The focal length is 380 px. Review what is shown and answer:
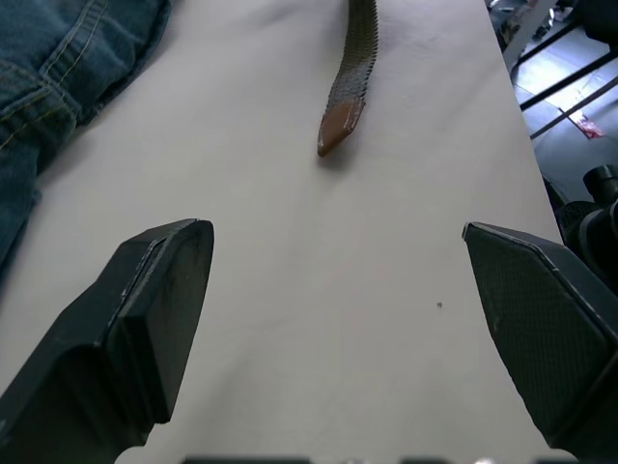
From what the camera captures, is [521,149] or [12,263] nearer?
[12,263]

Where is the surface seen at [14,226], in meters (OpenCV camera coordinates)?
(-0.143, -0.002, 0.183)

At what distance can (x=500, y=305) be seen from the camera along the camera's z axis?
0.273ft

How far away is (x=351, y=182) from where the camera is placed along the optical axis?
0.767 ft

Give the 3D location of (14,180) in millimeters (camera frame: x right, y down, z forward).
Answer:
(-149, -25, 190)

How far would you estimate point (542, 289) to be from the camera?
69mm

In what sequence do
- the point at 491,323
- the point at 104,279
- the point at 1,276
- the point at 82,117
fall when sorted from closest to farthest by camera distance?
the point at 104,279 < the point at 491,323 < the point at 1,276 < the point at 82,117

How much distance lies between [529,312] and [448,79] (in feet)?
1.02

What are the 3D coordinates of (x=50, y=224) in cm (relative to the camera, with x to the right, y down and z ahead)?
(-13.2, -0.3, 19.3)

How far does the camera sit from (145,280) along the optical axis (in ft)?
0.21

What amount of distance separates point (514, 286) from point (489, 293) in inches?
0.48

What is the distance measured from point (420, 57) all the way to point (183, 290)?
0.35 m

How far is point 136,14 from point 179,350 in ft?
0.98

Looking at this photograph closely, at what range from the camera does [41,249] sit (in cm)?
18.3

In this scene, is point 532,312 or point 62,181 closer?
point 532,312

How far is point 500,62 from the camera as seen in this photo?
36.9 centimetres

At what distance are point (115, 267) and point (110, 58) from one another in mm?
245

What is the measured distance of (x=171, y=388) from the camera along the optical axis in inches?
2.72

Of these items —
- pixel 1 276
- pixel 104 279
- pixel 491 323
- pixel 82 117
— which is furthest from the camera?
pixel 82 117

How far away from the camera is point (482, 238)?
0.09 meters

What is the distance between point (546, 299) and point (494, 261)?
0.02m

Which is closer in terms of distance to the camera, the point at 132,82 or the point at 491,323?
the point at 491,323

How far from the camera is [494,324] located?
8.6cm
